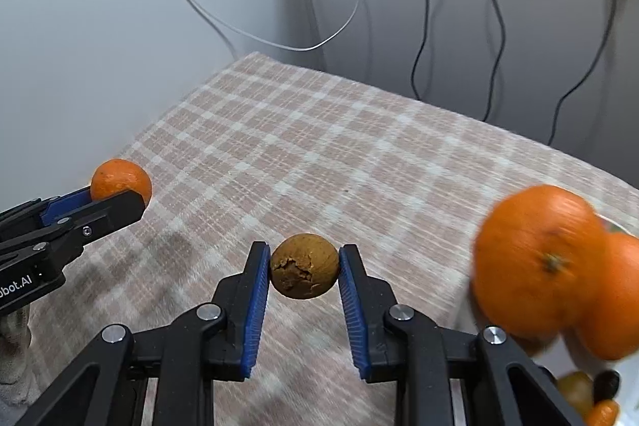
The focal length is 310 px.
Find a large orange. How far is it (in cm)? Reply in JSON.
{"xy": [539, 246], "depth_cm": 9.6}
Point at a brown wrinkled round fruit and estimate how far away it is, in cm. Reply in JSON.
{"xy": [304, 264], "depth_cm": 10.6}
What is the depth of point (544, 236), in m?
0.096
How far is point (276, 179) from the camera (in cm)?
26.0
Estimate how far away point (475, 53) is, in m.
0.377
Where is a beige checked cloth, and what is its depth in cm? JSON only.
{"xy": [273, 152], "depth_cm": 28.2}
